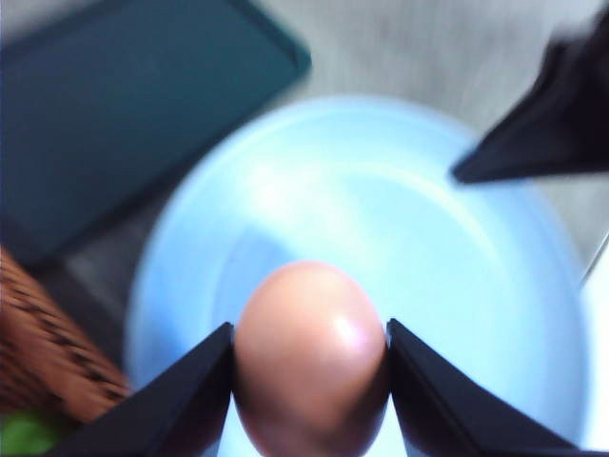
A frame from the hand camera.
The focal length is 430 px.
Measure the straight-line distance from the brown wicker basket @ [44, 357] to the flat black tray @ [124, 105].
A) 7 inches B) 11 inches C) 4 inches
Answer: A
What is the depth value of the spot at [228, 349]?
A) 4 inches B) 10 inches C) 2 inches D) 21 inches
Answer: A
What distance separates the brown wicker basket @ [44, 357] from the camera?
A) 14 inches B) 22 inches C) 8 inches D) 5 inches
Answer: C
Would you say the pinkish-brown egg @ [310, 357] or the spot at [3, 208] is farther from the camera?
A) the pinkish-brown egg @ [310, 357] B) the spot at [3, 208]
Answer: B
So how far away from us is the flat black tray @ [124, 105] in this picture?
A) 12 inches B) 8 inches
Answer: A
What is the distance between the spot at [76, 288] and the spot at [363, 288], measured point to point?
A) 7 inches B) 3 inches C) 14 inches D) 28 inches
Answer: A
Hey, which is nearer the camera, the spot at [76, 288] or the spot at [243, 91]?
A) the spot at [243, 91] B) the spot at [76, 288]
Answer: B
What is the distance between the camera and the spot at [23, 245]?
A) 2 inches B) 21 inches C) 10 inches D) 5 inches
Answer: C
